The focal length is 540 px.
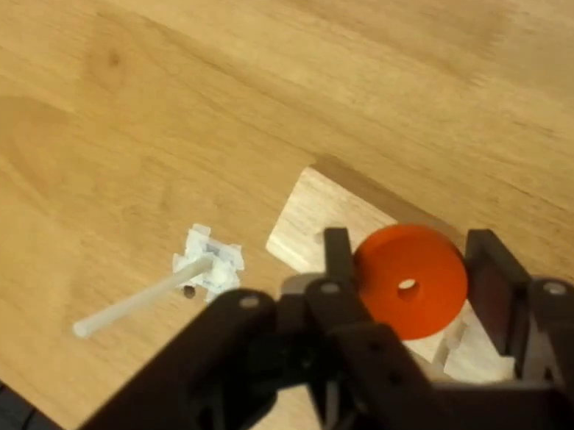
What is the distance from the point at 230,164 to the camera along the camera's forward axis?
1.037 ft

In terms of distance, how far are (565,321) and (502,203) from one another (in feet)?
0.52

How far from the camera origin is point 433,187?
10.64 inches

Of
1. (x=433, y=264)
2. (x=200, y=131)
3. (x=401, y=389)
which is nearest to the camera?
(x=401, y=389)

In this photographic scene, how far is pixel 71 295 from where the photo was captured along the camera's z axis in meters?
0.39

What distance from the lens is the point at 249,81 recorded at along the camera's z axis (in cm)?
30.3

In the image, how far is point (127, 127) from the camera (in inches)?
13.49

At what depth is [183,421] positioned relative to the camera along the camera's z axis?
87 mm

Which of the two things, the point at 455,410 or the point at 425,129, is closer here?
the point at 455,410

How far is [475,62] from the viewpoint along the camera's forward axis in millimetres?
253

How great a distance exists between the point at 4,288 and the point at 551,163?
380mm

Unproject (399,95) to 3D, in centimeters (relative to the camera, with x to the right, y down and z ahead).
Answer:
(5.7, -6.1, 27.0)

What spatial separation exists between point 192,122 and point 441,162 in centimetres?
14.7

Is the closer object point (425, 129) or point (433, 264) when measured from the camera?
point (433, 264)

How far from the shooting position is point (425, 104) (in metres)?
0.27

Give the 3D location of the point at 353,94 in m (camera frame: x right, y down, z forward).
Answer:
(0.035, -0.063, 0.279)

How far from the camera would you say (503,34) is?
246 millimetres

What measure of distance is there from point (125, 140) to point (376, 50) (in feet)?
0.55

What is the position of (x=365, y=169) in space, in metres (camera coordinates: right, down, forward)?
(0.042, -0.024, 0.283)

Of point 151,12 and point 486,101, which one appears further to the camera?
point 151,12

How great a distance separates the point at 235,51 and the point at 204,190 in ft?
0.27

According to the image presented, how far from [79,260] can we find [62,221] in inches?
1.14

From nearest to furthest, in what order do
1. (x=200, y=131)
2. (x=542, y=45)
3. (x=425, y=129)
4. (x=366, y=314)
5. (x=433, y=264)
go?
(x=366, y=314) < (x=433, y=264) < (x=542, y=45) < (x=425, y=129) < (x=200, y=131)
